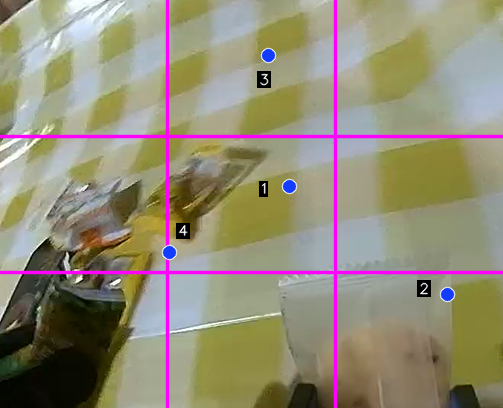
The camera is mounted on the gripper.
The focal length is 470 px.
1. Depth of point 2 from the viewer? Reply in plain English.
That's 0.114m.
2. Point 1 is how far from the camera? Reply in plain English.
Its depth is about 0.313m.
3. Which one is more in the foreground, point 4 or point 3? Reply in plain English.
Point 4 is closer to the camera.
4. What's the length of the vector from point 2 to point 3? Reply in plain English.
Just about 0.373m.
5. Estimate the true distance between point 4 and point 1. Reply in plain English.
The distance is about 0.095m.
